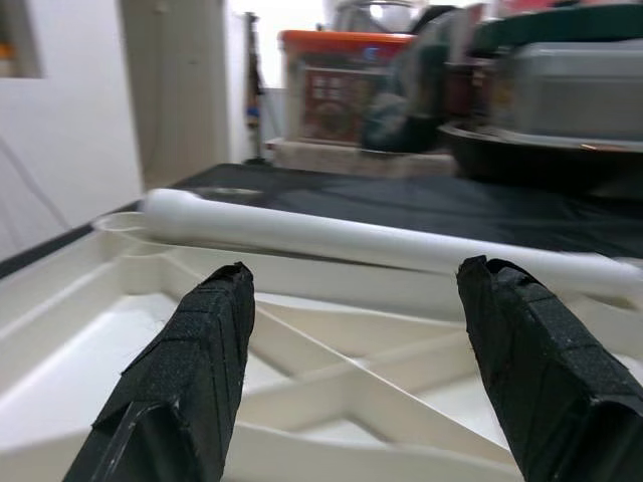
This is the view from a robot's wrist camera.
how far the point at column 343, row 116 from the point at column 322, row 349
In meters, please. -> 0.907 meters
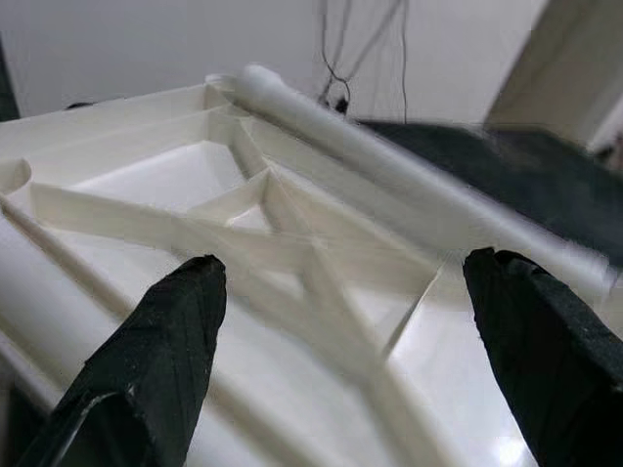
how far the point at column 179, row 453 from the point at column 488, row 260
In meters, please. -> 0.075 meters
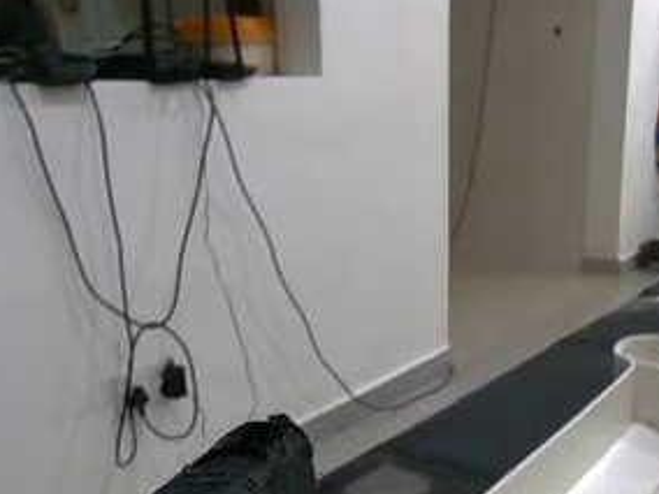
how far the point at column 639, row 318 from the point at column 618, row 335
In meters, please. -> 0.047 meters
